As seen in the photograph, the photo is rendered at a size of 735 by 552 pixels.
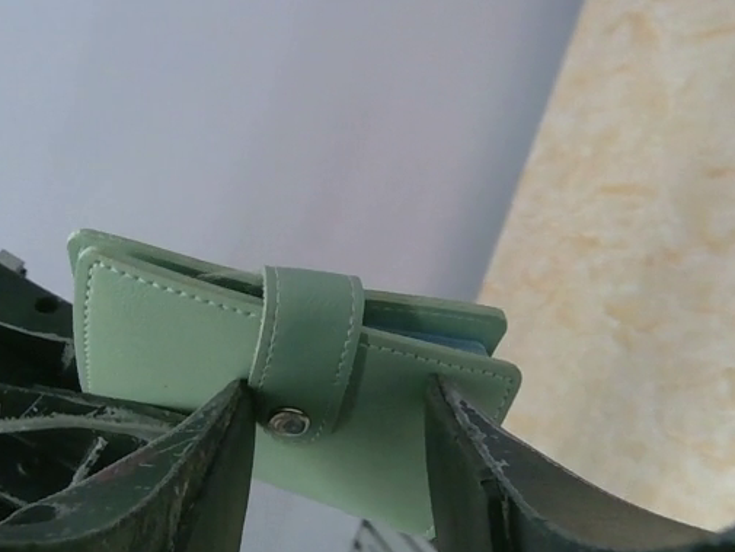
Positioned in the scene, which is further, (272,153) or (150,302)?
(272,153)

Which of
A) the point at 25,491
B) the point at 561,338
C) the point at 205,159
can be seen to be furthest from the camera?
the point at 205,159

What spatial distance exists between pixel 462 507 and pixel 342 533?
72.0 cm

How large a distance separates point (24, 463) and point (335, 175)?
521mm

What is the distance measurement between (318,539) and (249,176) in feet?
1.422

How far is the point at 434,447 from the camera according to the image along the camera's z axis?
12.5 cm

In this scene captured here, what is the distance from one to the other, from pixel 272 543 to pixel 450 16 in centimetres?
63.0

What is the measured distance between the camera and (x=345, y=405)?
0.141 m

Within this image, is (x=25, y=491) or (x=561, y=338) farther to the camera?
(x=561, y=338)

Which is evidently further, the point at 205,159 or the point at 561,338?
the point at 205,159

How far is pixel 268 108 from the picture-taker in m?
0.640

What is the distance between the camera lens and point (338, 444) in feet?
0.481

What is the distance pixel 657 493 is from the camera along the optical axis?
1.455ft

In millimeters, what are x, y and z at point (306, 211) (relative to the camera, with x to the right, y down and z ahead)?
(-65, -67, 670)

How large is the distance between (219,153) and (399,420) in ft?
1.742

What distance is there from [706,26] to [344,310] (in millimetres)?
548

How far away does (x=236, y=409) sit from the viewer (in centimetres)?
12.0

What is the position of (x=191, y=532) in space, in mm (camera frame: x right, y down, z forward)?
(-23, 34, 81)

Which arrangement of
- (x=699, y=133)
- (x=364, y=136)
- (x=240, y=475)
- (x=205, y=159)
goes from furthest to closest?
(x=364, y=136) → (x=205, y=159) → (x=699, y=133) → (x=240, y=475)

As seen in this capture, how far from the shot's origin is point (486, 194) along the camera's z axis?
74.4cm

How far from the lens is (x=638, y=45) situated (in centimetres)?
60.8

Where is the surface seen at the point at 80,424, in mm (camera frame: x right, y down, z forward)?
(-73, 38, 157)

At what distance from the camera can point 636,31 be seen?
617 mm
